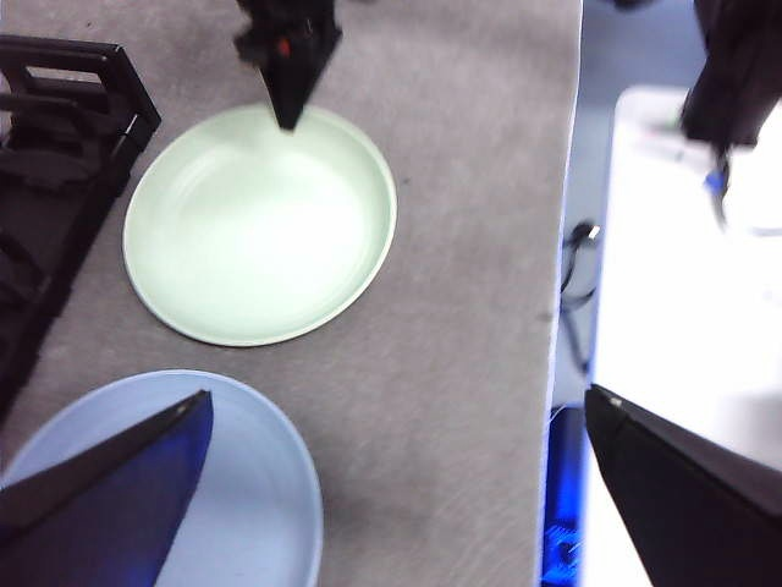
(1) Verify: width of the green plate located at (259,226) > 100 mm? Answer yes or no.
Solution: yes
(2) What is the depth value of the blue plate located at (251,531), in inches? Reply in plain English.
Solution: The range from the camera to the blue plate located at (251,531) is 13.2 in.
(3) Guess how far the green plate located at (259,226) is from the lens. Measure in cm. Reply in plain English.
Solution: The z-distance from the camera to the green plate located at (259,226) is 44.2 cm.
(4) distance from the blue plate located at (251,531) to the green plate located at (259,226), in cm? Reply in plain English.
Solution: The 3D distance between the blue plate located at (251,531) and the green plate located at (259,226) comes to 22.5 cm.
